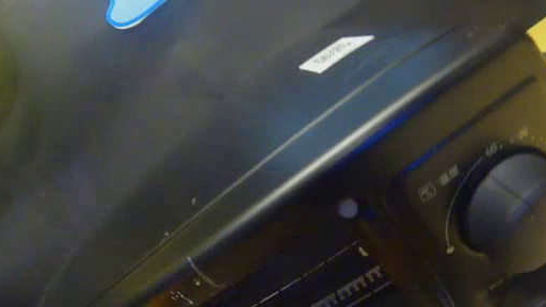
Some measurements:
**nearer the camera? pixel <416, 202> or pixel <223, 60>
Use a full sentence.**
Pixel <416, 202> and pixel <223, 60> differ in depth, and the closer of them is pixel <416, 202>.

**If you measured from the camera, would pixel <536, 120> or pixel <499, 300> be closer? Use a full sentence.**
Comparing how far pixel <536, 120> and pixel <499, 300> are from the camera, the nearer is pixel <536, 120>.

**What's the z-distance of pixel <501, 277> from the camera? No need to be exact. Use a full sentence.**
Along the camera's viewing axis, pixel <501, 277> is 10 centimeters out.

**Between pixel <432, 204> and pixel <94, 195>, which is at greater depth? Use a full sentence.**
Of pixel <432, 204> and pixel <94, 195>, the one farther from the camera is pixel <94, 195>.

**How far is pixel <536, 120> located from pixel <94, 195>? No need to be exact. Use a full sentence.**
In the real scene, pixel <536, 120> and pixel <94, 195> are separated by 49 centimeters, point to point.

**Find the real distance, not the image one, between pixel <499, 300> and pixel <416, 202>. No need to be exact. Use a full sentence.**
The segment joining pixel <499, 300> and pixel <416, 202> has a length of 8 centimeters.

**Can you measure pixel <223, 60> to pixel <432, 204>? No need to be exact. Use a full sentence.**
In the real scene, pixel <223, 60> and pixel <432, 204> are separated by 37 centimeters, point to point.

